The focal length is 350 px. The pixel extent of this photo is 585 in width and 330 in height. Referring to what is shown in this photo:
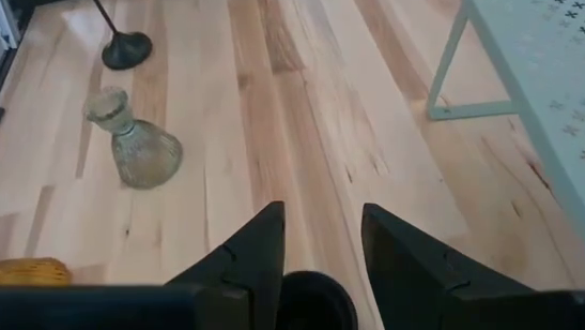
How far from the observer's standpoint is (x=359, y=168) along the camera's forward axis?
0.334 m

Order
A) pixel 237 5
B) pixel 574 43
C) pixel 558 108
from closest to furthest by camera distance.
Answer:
pixel 558 108, pixel 574 43, pixel 237 5

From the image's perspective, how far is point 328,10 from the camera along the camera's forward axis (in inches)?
18.70

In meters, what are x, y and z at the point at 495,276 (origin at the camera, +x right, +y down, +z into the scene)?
(0.036, 0.020, 0.062)

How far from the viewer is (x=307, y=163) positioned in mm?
343

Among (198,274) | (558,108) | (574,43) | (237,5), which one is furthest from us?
(237,5)

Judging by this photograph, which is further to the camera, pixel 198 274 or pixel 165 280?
pixel 165 280

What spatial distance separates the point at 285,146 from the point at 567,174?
241 mm

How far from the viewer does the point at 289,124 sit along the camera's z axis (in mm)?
372

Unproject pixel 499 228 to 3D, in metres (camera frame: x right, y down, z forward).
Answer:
(0.171, 0.052, 0.288)

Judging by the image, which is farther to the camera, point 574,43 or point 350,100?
point 350,100

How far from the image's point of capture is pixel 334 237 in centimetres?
30.0

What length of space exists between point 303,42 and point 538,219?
1.042 feet

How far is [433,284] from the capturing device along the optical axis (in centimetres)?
6.1

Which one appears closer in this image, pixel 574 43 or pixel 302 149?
pixel 574 43

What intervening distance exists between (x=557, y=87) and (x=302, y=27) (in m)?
0.336

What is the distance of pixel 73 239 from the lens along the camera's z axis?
1.073 ft

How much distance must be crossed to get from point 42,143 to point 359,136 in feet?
1.179

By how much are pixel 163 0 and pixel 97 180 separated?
1.063 feet

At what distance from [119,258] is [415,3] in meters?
0.461

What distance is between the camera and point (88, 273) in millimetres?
307

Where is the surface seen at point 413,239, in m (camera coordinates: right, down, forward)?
(0.027, 0.016, 0.078)

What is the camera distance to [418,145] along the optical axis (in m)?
0.341
